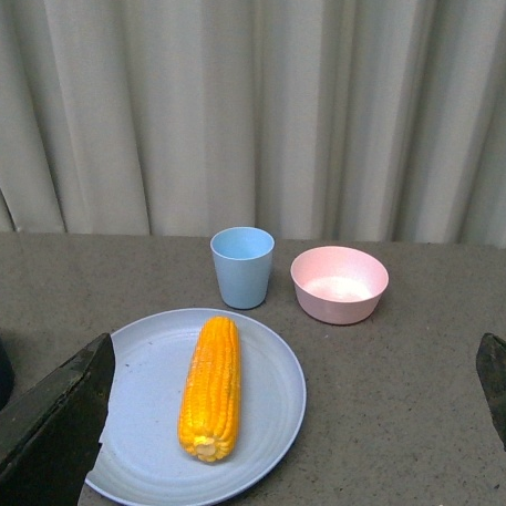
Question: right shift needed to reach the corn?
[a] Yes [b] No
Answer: [b] No

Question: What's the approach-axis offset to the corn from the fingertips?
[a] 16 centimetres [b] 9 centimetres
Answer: [a] 16 centimetres

